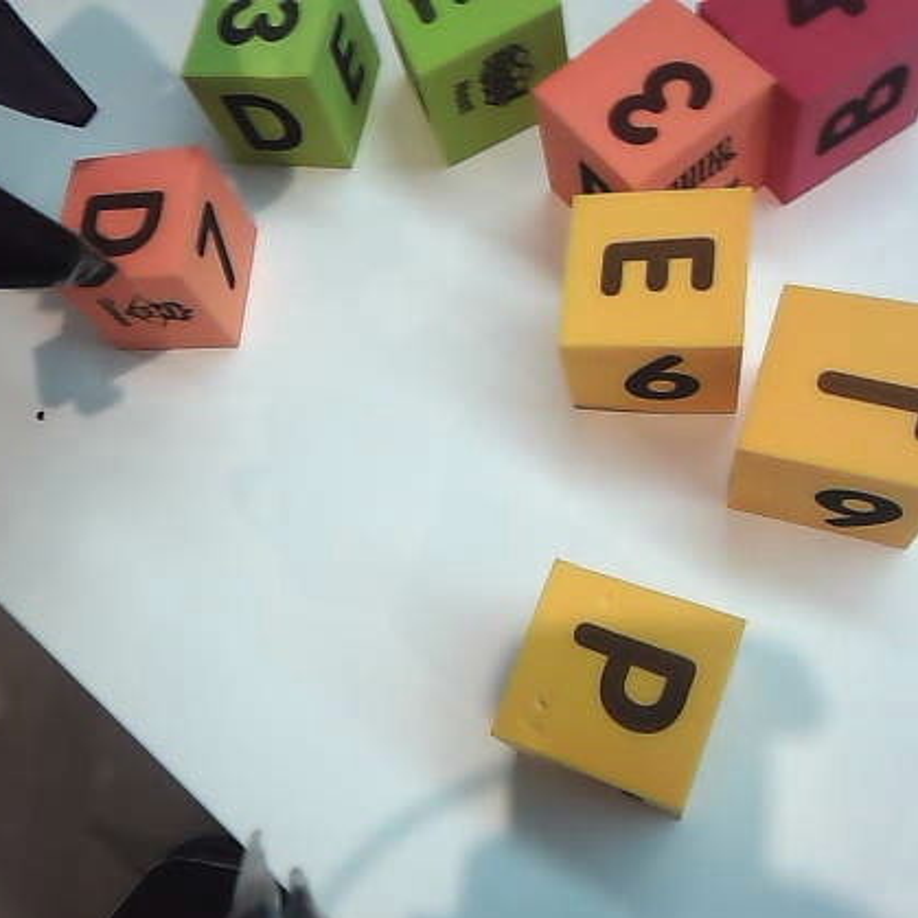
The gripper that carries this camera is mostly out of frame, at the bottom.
The gap between the jaw tips and the P-topped block seen at [618, 678] is about 17 centimetres.
The end effector points straight at the pink cube seen at [848, 64] after shifting 14 centimetres right and 4 centimetres up.
In the eye-in-hand camera, the up/down gap between the gripper's aim and the green block seen at [279, 71] is 3 centimetres up.
Moving straight along its axis, the tool tip reaches the level of the pink cube seen at [848, 64] after 26 centimetres.
